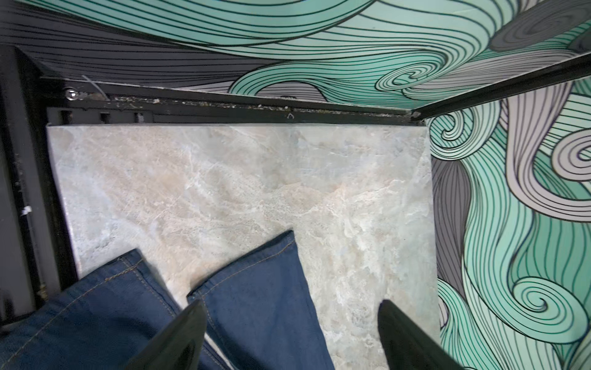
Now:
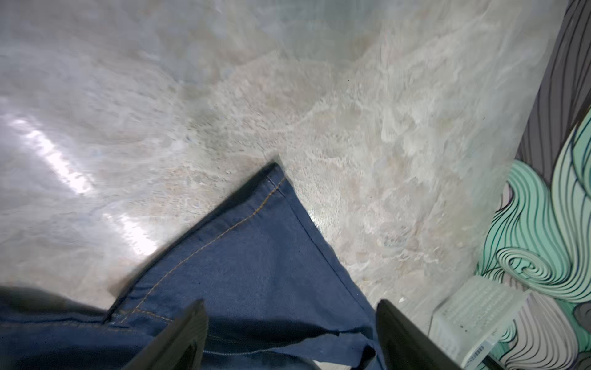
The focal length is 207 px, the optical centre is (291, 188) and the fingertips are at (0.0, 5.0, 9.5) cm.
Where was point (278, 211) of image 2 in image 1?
[289, 257]
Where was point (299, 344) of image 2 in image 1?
out of view
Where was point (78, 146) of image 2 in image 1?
[220, 199]
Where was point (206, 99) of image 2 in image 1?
[270, 194]
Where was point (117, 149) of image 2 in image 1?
[232, 205]
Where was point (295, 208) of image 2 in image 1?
[297, 261]
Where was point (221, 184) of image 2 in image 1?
[264, 234]
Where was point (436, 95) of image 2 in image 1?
[372, 218]
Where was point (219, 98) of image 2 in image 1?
[274, 194]
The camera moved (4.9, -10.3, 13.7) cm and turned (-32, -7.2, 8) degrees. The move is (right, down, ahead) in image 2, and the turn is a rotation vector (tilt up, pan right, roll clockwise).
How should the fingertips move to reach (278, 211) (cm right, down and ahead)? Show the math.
Same point in image 1: (289, 257)
Lens distortion: small, but non-square pixels can throw off triangulation
Depth ~ 18.4 cm
Right of the camera ~ -1.2 cm
Down from the camera ~ 1.9 cm
From the fingertips = (right, down, depth) - fingertips = (-1.2, 1.9, 18.4) - (0.0, 5.0, 9.5) = (-1.2, -3.1, 8.9) cm
Is that point where the fingertips would close? no
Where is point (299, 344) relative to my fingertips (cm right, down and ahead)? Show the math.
Same point in image 1: out of view, so can't triangulate
Depth ~ 27.4 cm
Right of the camera ~ 1.0 cm
Down from the camera ~ 19.2 cm
From the fingertips = (right, down, depth) - fingertips = (1.0, 19.2, 27.4) - (0.0, 5.0, 9.5) = (1.0, 14.2, 17.9) cm
Is that point where the fingertips would close? no
